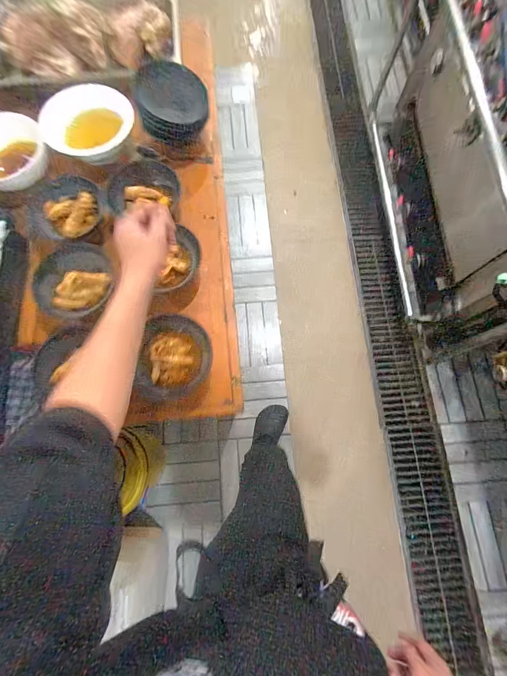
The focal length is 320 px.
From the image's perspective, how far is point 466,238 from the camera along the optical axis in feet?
3.98

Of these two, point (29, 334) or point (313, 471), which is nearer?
point (29, 334)

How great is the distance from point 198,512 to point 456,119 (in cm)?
184.9

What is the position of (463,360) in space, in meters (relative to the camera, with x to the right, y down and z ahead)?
(0.859, 0.091, 1.303)

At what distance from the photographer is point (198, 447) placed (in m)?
1.34

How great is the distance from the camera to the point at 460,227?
4.008ft

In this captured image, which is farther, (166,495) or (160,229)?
(166,495)

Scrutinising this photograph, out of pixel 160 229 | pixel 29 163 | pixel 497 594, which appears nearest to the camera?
pixel 160 229

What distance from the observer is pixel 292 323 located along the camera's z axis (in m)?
1.49

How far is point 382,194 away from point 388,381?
2.953ft

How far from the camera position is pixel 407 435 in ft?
4.49

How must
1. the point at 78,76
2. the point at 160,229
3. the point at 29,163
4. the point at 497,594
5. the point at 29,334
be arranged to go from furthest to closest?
the point at 497,594 → the point at 78,76 → the point at 29,163 → the point at 29,334 → the point at 160,229

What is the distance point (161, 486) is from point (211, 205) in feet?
3.54

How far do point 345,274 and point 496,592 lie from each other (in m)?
1.38

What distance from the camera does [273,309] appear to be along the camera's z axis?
1.47m

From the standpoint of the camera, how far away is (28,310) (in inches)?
27.72

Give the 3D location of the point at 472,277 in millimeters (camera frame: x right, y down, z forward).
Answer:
(832, -230, 1209)

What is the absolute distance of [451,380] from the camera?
1365mm

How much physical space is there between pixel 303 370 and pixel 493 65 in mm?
1207

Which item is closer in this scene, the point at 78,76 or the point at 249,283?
the point at 78,76

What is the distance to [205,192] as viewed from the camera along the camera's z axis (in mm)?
810

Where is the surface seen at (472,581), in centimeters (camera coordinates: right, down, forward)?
(83.2, 92.5, 120.7)

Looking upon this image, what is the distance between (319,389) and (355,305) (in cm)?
43.4
